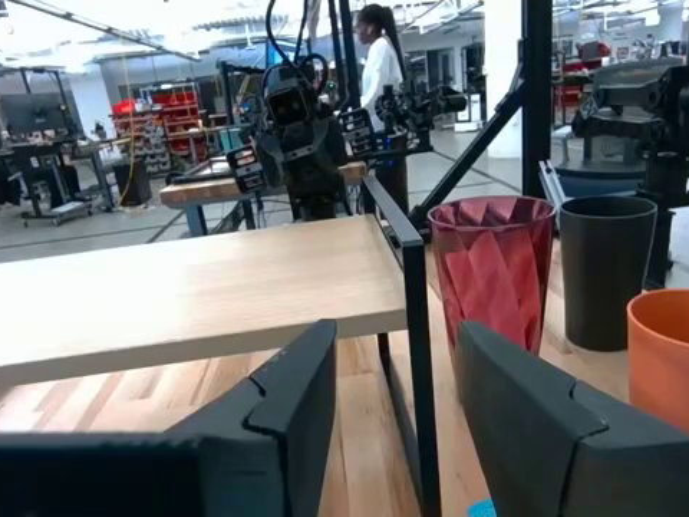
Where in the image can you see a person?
[376, 72]

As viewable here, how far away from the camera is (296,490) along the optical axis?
0.065 meters

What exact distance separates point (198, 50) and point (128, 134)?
3.227ft

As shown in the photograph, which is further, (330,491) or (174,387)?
(174,387)

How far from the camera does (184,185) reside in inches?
50.88

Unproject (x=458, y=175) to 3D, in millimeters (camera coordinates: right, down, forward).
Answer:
(180, -130, 726)

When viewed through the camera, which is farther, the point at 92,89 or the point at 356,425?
the point at 92,89

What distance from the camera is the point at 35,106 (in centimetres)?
423.8

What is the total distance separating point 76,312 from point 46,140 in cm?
495.0

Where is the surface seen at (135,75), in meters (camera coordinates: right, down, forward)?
(-1.843, -1.618, 4.169)

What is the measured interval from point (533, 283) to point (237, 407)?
27.6 centimetres

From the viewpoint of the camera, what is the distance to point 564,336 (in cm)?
44.8

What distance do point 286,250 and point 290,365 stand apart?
0.260 metres

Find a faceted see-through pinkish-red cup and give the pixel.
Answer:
(494,266)

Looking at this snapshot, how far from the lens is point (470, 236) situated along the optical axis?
292 millimetres

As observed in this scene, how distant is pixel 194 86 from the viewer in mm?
4187

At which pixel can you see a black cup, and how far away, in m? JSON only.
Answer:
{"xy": [606, 269], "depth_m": 0.385}

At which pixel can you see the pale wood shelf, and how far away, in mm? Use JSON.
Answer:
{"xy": [145, 293], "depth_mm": 294}

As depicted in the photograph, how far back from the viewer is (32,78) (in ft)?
13.783

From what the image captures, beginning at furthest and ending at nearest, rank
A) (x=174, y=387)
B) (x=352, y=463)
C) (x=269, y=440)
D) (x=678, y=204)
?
(x=678, y=204), (x=174, y=387), (x=352, y=463), (x=269, y=440)

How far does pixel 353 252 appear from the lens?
31.7cm
